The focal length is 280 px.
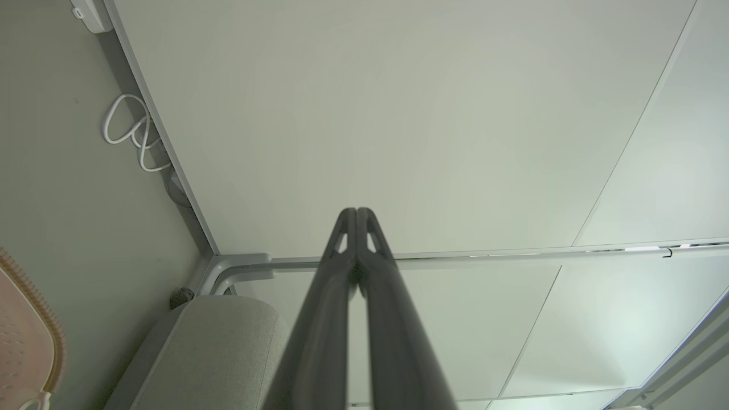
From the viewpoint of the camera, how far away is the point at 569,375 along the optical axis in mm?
1412

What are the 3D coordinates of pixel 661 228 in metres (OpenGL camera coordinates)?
(1.002, -0.109, -0.897)

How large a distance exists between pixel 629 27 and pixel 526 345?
1235mm

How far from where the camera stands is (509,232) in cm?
87.9

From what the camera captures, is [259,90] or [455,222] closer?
[259,90]

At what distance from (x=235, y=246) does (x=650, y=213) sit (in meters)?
1.337

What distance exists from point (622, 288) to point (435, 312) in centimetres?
70.3

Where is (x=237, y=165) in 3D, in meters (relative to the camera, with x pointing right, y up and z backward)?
(-0.335, 0.082, -0.728)

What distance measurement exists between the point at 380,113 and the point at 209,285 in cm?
73.2

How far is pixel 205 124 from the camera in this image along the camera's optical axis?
664 mm

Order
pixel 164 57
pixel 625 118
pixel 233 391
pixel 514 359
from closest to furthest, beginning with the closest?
1. pixel 233 391
2. pixel 164 57
3. pixel 625 118
4. pixel 514 359

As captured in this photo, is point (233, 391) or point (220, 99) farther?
point (220, 99)

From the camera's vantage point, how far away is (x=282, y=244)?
2.922ft

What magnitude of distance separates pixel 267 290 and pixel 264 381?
0.524 metres

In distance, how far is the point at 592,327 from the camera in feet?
3.783

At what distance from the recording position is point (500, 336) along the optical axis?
118.5 centimetres

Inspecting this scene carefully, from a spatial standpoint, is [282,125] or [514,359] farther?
[514,359]

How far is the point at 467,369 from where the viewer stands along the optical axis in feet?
4.402

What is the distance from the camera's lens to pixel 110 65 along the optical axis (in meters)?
0.600

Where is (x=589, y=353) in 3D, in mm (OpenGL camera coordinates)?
(1069, -750, -1279)

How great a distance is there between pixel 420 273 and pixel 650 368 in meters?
1.555

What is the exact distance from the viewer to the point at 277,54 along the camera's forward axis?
0.585 metres

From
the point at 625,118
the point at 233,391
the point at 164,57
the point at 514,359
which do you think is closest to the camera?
the point at 233,391
